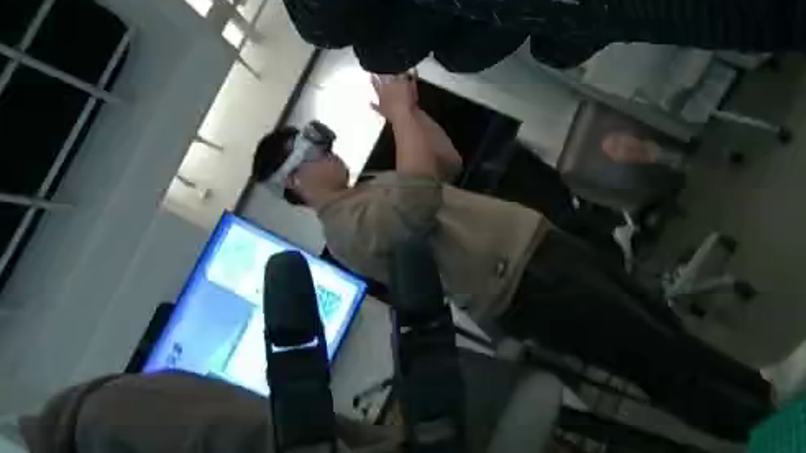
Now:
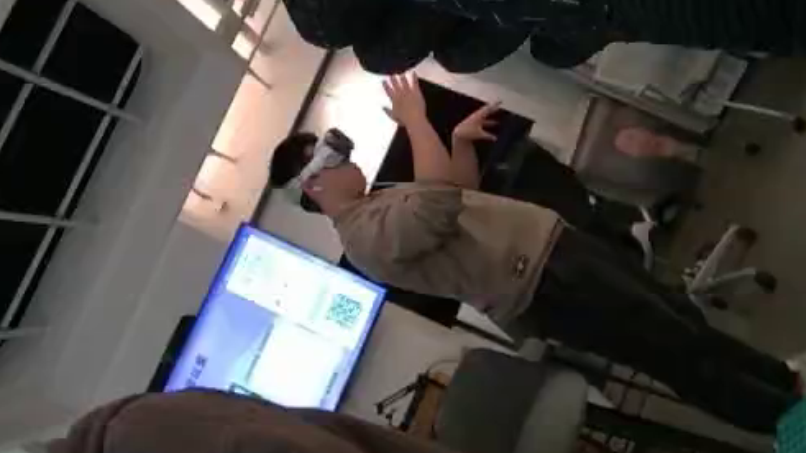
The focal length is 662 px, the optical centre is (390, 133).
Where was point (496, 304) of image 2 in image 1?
[475, 302]
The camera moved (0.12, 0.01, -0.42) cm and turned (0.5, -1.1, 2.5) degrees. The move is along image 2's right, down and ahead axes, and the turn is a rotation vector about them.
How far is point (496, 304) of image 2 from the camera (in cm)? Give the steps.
Match in image 1: (475, 302)
Lens distortion: small
Corrected for the turn = (475, 302) rotated by (-0.5, 1.1, -2.5) degrees = (496, 304)
Shift in x = 496 − 496 = 0 px, too small to triangulate
Estimated depth ≈ 134.8 cm
